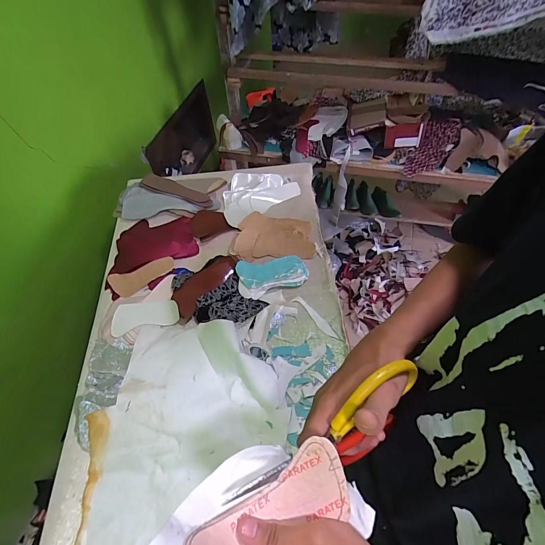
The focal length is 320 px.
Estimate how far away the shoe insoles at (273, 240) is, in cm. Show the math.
Opposite edges: (230, 249), (315, 245)
True size ~ 23.7 cm
Apparent size = sqrt((315 - 230)**2 + (249 - 245)**2) = 85 px
Distance = focal length * true size / apparent size = 320 * 23.7 / 85 = 89.2 cm
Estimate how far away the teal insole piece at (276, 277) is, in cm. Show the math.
Opposite edges: (238, 280), (309, 273)
True size ~ 18.1 cm
Apparent size = sqrt((309 - 238)**2 + (280 - 273)**2) = 71 px
Distance = focal length * true size / apparent size = 320 * 18.1 / 71 = 81.6 cm
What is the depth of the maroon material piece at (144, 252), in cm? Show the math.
Opposite edges: (105, 286), (192, 234)
True size ~ 28.3 cm
Apparent size = sqrt((192 - 105)**2 + (286 - 234)**2) = 101 px
Distance = focal length * true size / apparent size = 320 * 28.3 / 101 = 89.7 cm
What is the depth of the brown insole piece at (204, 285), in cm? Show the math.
Opposite edges: (234, 257), (180, 317)
True size ~ 20.3 cm
Apparent size = sqrt((234 - 180)**2 + (317 - 257)**2) = 81 px
Distance = focal length * true size / apparent size = 320 * 20.3 / 81 = 80.2 cm
